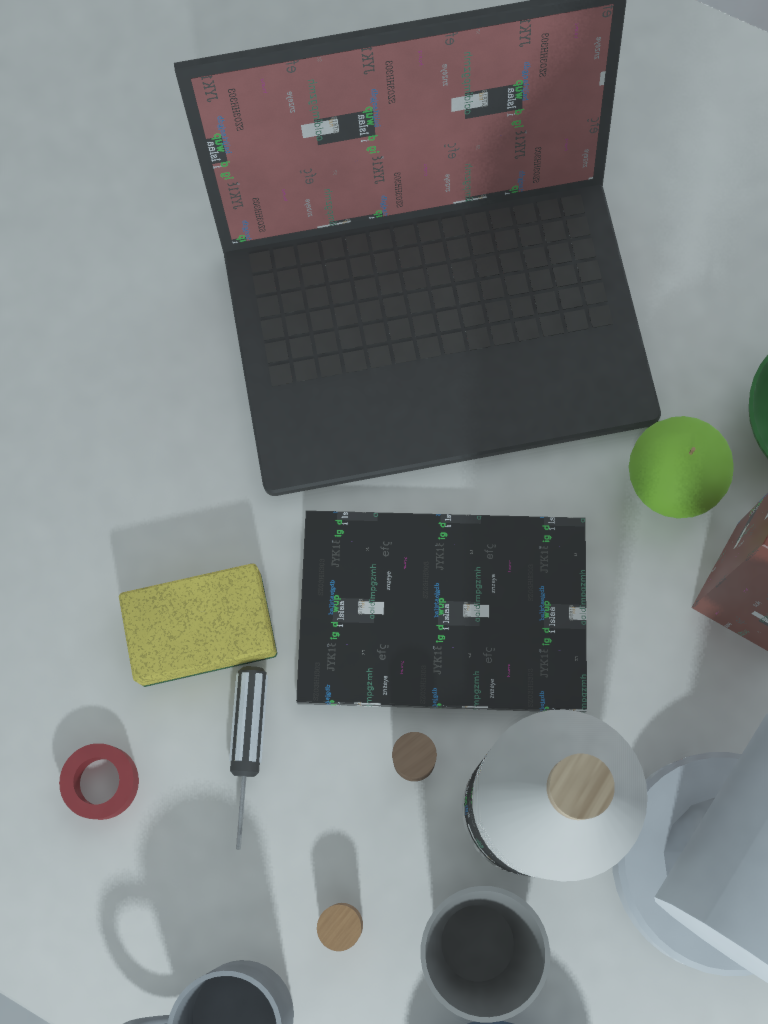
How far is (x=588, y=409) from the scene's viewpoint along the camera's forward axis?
3.150 feet

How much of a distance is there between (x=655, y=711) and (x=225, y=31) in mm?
647

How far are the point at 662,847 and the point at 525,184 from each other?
50.1 centimetres

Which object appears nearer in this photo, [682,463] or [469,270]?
[682,463]

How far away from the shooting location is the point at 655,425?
917 mm

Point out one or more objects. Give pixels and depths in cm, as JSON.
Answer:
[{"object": "cup", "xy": [485, 954], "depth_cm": 87.0}]

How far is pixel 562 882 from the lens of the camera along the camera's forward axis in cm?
88.5

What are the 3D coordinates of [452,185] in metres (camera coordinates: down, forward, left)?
(-0.248, 0.978, -0.052)

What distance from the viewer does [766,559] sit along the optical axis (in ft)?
2.493

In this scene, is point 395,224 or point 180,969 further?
point 395,224

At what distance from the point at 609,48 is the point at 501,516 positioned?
0.334 m

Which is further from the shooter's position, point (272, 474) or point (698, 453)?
point (272, 474)

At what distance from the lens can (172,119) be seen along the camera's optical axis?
1.044 m

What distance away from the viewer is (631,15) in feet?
3.479

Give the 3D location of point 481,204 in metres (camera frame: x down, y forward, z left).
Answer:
(-0.240, 1.004, -0.076)

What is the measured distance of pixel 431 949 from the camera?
0.814 m

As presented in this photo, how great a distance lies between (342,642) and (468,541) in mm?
117

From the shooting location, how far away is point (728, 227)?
1.009 meters
